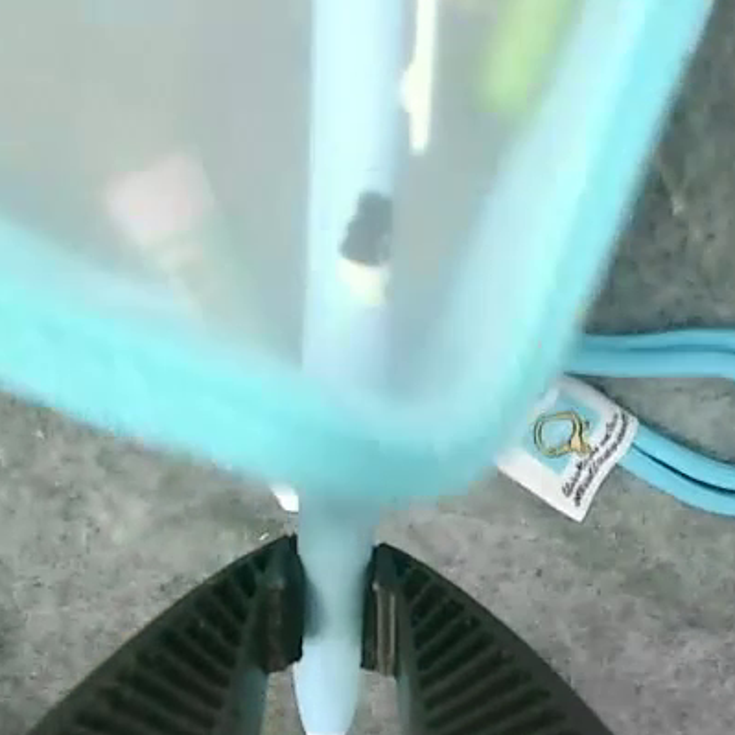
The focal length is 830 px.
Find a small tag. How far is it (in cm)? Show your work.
Location: (577, 435)
Opposite edges: (538, 494), (604, 397)
Size in the image = sqrt((604 - 538)**2 + (494 - 397)**2) = 117 px
True size ~ 3.0 cm
Distance = focal length * true size / size in the image = 830 * 3.0 / 117 = 21.3 cm
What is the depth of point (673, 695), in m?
0.244
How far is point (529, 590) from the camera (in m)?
0.228
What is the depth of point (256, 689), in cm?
10.6
